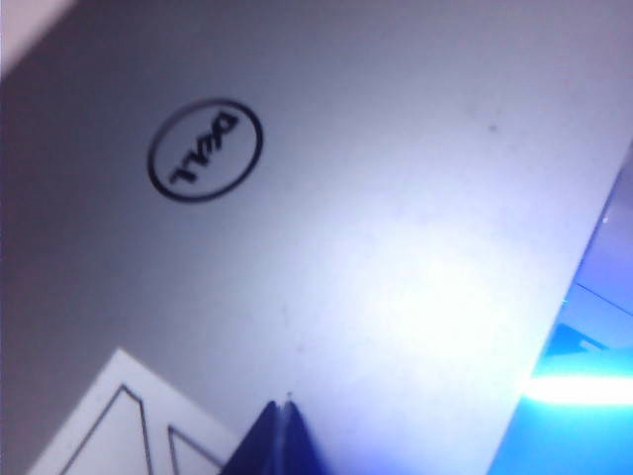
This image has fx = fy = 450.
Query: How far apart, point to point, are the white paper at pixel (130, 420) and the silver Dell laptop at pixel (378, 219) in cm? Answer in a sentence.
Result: The segment joining the white paper at pixel (130, 420) and the silver Dell laptop at pixel (378, 219) has a length of 7.1 centimetres.
